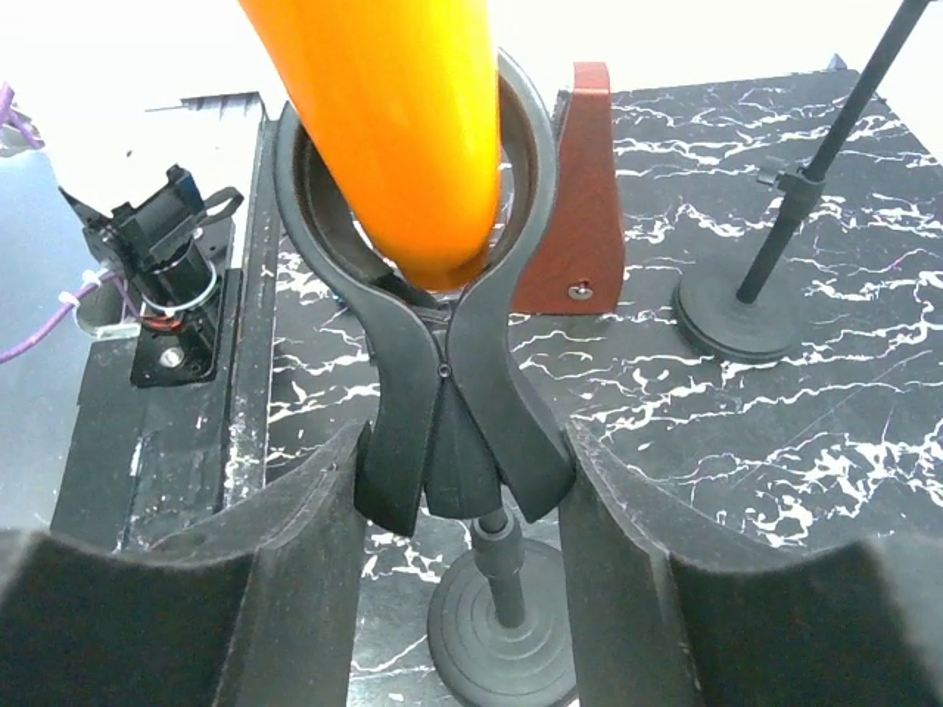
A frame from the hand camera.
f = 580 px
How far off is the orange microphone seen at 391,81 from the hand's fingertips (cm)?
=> 9.2 cm.
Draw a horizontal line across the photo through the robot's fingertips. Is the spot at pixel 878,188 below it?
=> No.
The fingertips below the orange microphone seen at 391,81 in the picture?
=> Yes.
